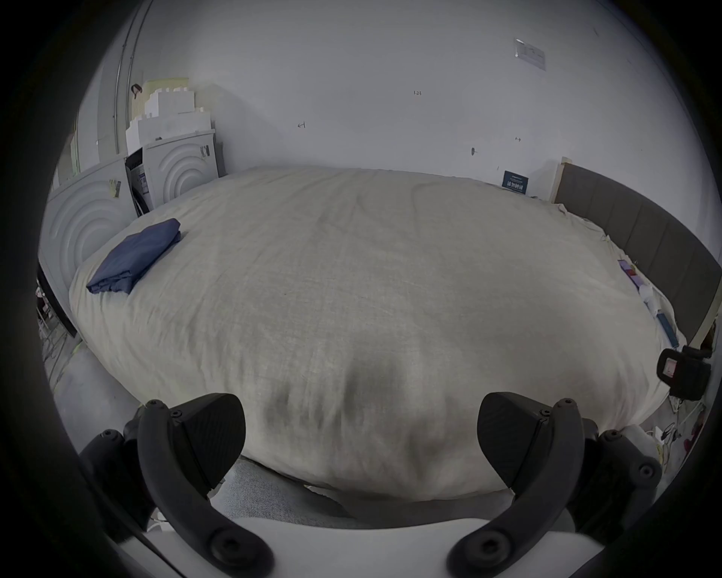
Range to pixel <309, 319> in inches? Just the number.
Answer:
7.8
When you look at this photo, can you tell me which of the two, pixel <458, 450> or pixel <256, 335>, is positioned farther away from the camera that took it?
Answer:
pixel <256, 335>
Does the gap between the lens and pixel <310, 182> exceed 10 inches? Write 1 for yes and 0 for no.
Answer:
1
At what distance from the camera does pixel <302, 138> appear in inches? Just the number.
Answer:
40.1
